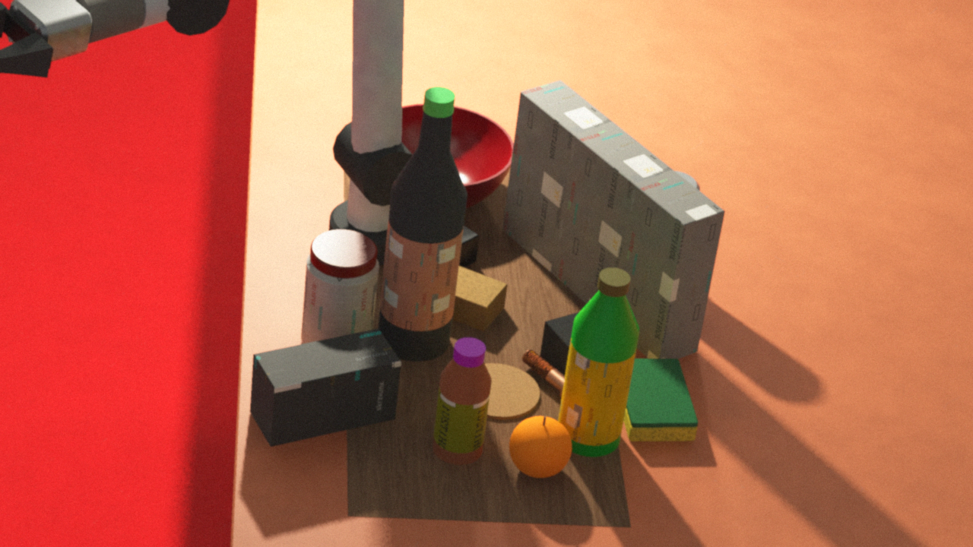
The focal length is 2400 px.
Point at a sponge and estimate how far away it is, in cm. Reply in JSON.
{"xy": [659, 403], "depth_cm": 242.4}
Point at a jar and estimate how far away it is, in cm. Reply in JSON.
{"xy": [339, 286], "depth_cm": 239.9}
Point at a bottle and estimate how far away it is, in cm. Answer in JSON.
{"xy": [424, 240], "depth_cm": 238.7}
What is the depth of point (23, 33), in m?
2.281
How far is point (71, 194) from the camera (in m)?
3.805
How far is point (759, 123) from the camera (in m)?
2.925
